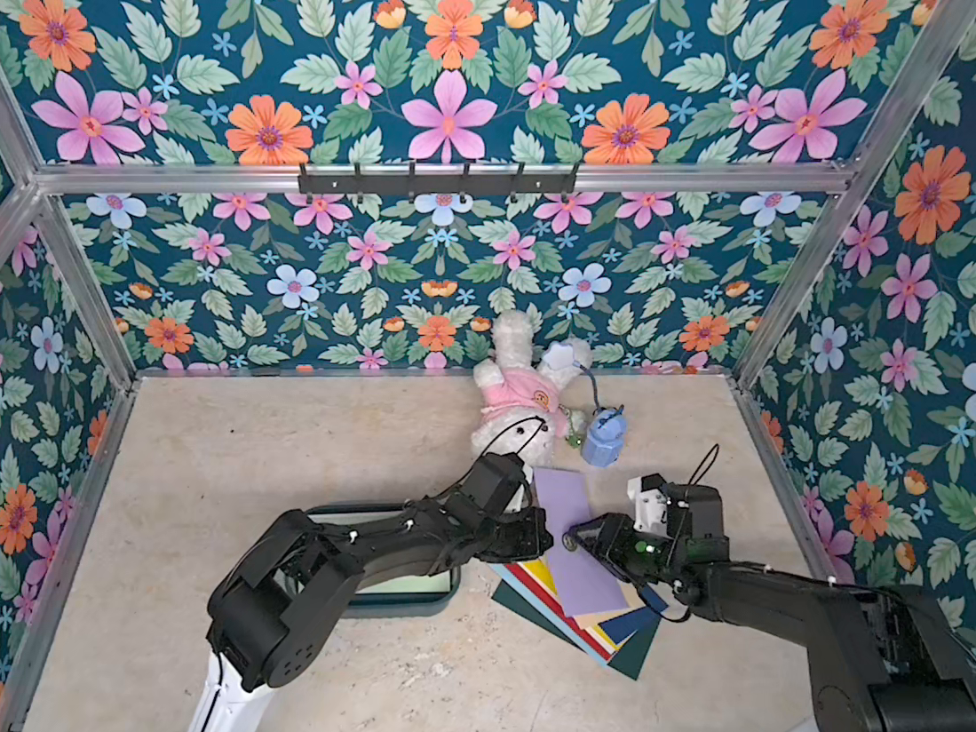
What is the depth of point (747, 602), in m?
0.64
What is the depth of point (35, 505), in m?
1.00
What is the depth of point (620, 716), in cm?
84.2
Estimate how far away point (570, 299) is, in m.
1.14
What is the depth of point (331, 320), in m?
1.18
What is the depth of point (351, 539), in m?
0.59
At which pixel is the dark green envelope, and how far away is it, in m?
(630, 663), 0.887 m
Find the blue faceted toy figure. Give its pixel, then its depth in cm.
(607, 427), 103.0 cm
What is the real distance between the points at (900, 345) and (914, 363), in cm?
3.7
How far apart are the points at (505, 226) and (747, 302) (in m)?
0.47
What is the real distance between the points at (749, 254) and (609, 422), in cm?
37.4
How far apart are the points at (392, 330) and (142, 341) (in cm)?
46.6
